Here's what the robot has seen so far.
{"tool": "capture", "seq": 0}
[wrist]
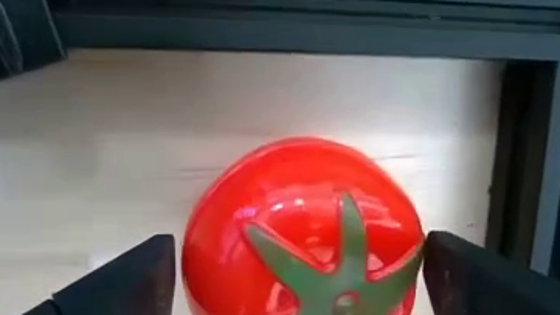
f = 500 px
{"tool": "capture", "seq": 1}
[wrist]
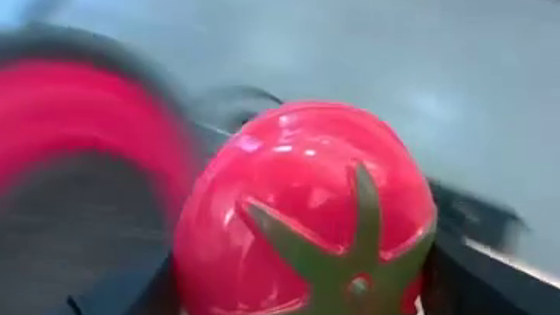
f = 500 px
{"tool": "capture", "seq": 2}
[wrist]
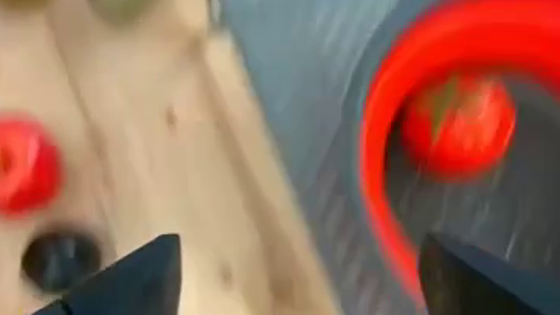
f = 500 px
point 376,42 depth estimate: 23 cm
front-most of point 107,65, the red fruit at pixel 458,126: The red fruit at pixel 458,126
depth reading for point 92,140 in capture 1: 26 cm
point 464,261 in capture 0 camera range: 9 cm
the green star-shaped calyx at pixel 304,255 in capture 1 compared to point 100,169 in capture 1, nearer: The green star-shaped calyx at pixel 304,255 in capture 1
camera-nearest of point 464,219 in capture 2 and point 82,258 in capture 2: Point 464,219 in capture 2
